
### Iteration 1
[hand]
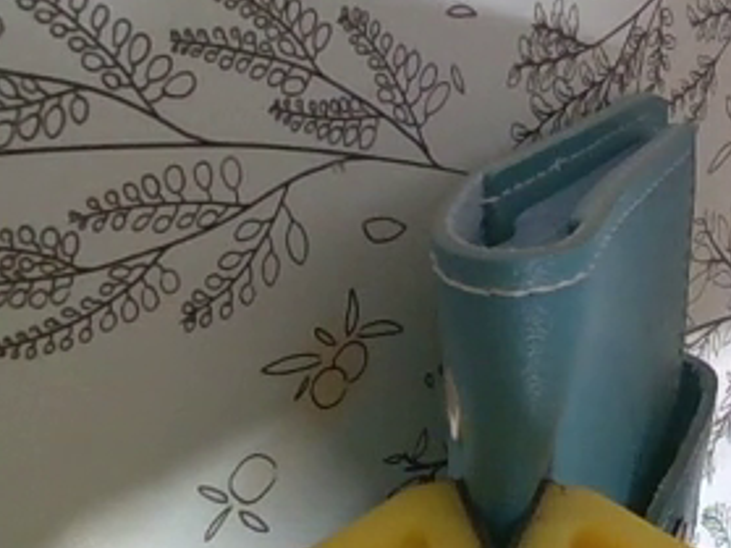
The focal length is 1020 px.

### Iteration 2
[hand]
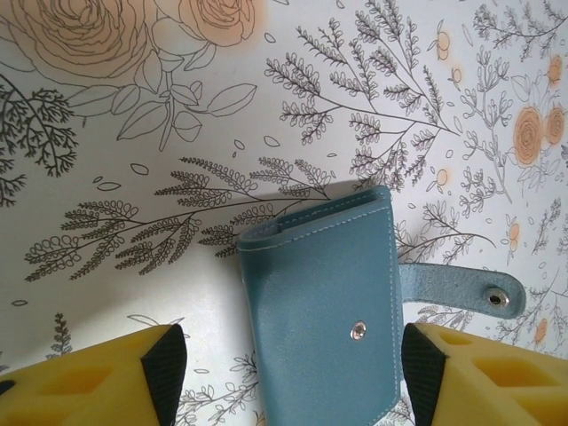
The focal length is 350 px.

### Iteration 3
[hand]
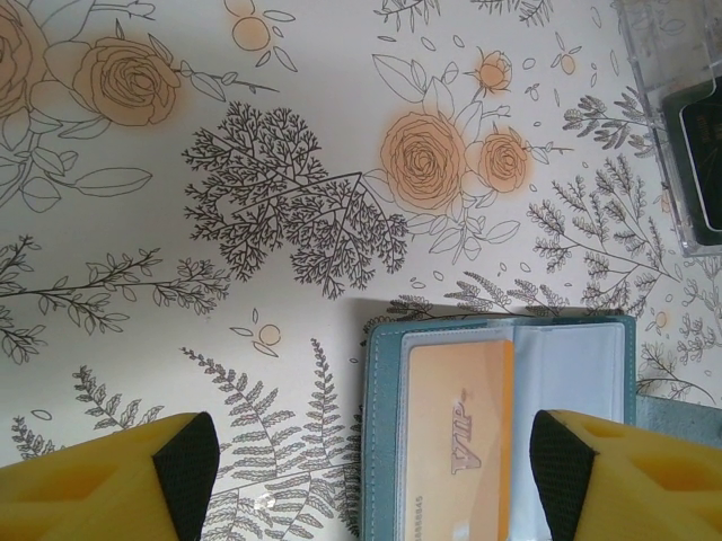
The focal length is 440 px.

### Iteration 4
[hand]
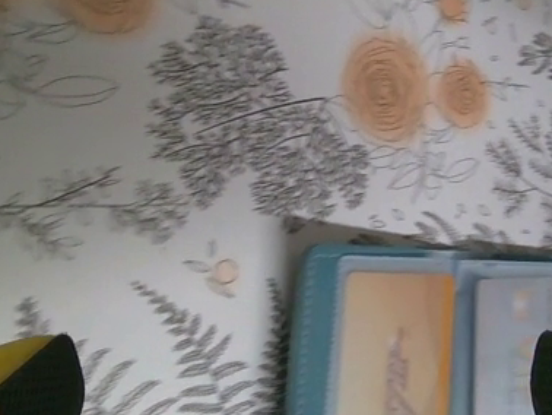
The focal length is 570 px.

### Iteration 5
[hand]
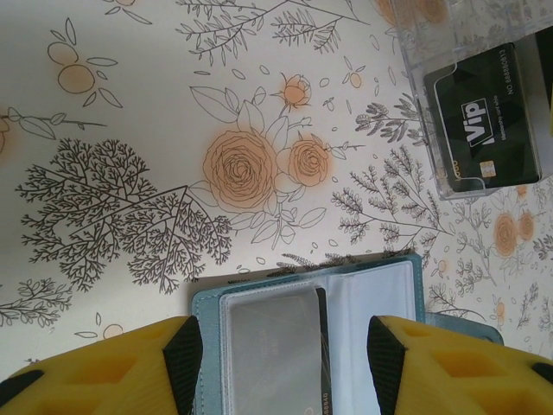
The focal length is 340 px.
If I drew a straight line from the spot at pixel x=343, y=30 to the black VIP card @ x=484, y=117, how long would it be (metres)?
0.114 m.
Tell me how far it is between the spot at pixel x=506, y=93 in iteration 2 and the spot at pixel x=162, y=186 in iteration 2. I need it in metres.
0.214 m.
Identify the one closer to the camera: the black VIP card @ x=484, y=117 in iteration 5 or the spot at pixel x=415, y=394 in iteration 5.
The spot at pixel x=415, y=394 in iteration 5.
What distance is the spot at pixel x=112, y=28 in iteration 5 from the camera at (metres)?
0.138 m.
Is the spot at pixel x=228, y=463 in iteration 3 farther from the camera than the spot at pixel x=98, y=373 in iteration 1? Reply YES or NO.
YES.
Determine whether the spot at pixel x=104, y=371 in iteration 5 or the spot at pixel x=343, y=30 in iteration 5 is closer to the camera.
The spot at pixel x=104, y=371 in iteration 5.
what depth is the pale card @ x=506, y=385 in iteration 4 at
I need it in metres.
0.225 m.
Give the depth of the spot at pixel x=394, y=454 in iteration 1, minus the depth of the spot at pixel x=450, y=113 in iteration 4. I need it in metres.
-0.098 m.
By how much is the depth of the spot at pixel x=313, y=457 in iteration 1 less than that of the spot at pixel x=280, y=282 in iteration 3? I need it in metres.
0.034 m.
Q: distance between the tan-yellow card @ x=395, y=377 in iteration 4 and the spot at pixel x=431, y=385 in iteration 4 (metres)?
0.019 m.
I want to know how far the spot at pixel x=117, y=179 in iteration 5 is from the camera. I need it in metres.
0.138 m.
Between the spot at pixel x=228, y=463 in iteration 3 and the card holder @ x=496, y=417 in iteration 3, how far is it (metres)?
0.106 m.
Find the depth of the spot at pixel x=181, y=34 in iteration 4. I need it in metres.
0.169 m.
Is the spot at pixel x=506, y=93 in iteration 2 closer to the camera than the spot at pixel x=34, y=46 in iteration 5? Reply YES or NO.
NO.
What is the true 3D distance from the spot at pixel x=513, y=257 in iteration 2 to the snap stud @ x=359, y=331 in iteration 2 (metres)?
0.162 m.
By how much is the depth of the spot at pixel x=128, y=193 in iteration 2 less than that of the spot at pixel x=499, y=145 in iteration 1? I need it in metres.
0.023 m.
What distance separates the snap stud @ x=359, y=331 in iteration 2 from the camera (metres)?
0.146 m.
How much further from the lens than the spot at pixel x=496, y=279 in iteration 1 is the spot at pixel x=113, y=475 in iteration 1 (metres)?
0.023 m.
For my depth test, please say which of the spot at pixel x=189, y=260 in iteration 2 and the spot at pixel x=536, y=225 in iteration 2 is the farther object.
The spot at pixel x=536, y=225 in iteration 2.
